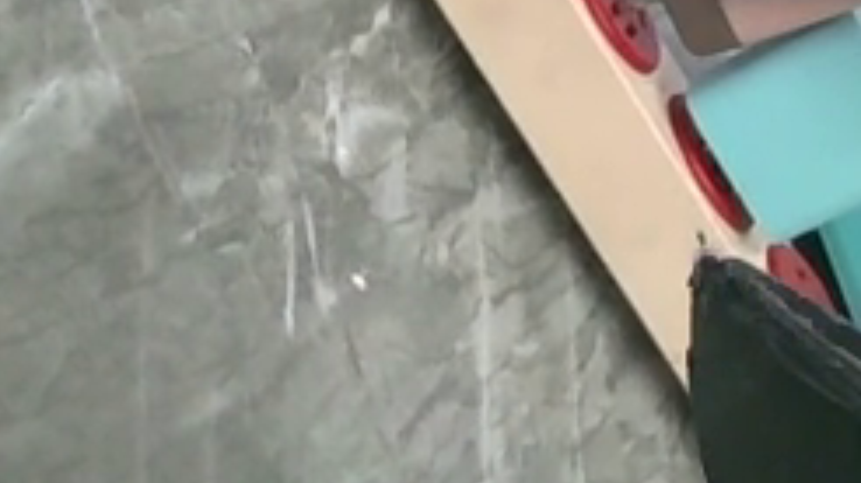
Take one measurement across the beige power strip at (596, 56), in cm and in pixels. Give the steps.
Actual size ≈ 3.8 cm
Endpoints: (510, 113), (648, 24)
Size in pixels = √((648 − 510)² + (113 − 24)²) = 164 px
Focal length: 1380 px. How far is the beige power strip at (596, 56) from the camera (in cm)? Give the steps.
Depth = focal length × actual size / size in pixels = 1380 × 3.8 / 164 = 32.0 cm
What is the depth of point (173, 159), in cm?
28.3
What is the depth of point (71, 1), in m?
0.280
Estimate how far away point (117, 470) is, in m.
0.255
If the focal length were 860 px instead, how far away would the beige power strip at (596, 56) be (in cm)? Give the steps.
Depth = focal length × actual size / size in pixels = 860 × 3.8 / 164 = 19.9 cm
